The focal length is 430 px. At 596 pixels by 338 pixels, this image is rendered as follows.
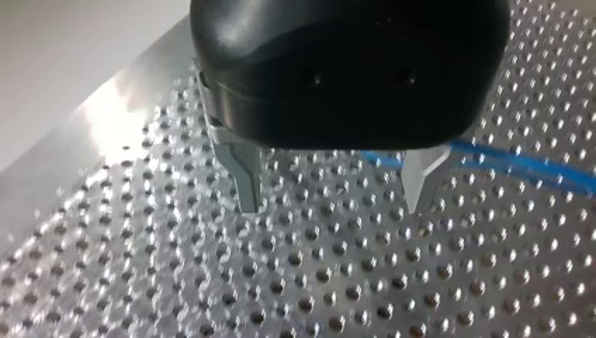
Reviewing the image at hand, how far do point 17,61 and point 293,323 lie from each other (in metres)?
0.328

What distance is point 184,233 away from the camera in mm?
276

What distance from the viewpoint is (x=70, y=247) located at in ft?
0.890

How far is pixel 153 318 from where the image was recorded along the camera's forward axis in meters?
0.246

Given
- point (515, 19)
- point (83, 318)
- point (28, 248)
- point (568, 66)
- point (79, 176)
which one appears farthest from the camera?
point (515, 19)

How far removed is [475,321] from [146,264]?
19.7 cm

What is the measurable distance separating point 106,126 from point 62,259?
0.108m

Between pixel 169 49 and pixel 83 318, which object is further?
pixel 169 49

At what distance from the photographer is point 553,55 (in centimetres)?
35.7

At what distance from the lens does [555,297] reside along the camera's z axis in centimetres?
24.8

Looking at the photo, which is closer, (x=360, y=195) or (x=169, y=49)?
(x=360, y=195)

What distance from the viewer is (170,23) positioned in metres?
0.393

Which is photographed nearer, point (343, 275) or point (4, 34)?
point (343, 275)

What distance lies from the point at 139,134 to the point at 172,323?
0.480ft

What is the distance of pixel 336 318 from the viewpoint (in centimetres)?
24.4

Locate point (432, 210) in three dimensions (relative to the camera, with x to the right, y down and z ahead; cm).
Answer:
(8.5, 1.8, 28.0)

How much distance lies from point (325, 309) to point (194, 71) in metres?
0.223

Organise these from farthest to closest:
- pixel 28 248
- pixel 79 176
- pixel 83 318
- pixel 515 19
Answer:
pixel 515 19 → pixel 79 176 → pixel 28 248 → pixel 83 318

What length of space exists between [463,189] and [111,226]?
23.4 cm

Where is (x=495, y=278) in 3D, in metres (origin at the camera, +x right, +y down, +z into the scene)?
(0.114, 0.057, 0.255)

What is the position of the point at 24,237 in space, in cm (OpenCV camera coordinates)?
(-17.9, 3.5, 27.6)

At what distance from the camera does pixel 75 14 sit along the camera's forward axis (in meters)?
0.401

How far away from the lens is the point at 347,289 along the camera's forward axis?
252mm
